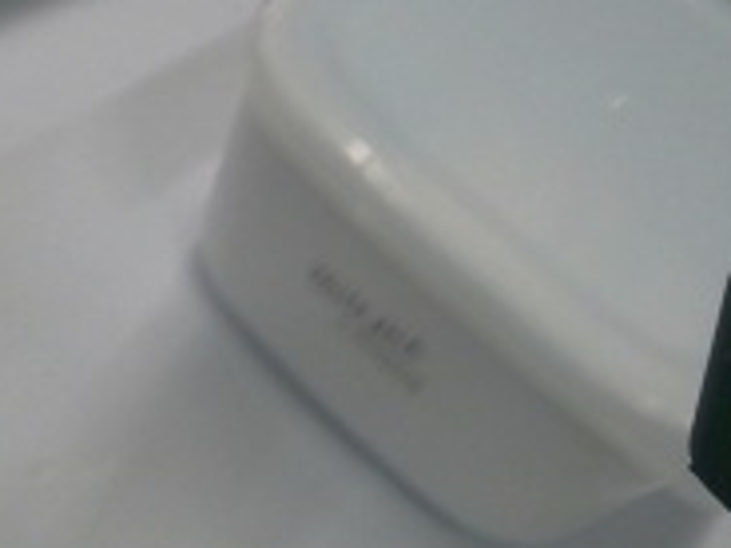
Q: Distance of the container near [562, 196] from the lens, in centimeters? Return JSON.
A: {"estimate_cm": 15.2}
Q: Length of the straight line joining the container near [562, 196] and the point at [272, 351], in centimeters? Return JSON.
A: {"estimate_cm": 6.8}
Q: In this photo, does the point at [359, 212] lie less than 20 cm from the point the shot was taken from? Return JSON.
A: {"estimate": true}
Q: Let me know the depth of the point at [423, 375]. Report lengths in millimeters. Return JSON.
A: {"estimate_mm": 155}
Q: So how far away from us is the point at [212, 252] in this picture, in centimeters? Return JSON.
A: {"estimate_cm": 17.9}
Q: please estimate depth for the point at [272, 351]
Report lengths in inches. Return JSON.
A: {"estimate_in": 7.2}
